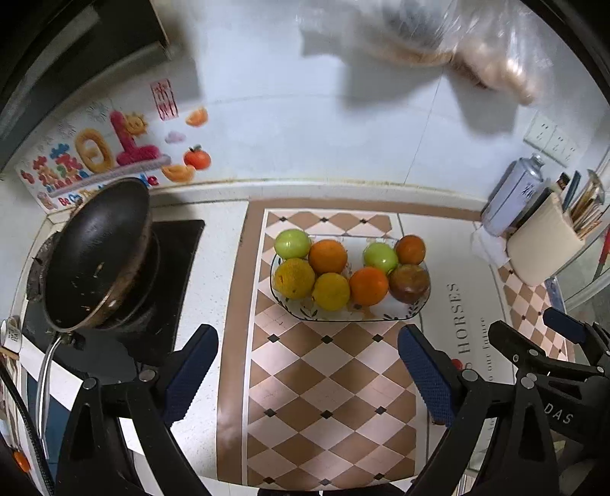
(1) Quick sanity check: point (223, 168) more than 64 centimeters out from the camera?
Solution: No
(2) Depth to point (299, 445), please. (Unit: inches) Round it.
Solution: About 10 inches
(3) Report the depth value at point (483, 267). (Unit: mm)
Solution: About 416 millimeters
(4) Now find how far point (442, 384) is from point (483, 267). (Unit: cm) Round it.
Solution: About 49 centimeters
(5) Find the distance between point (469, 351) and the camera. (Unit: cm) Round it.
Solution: About 33 centimeters
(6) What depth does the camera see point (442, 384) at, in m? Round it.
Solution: About 0.06 meters
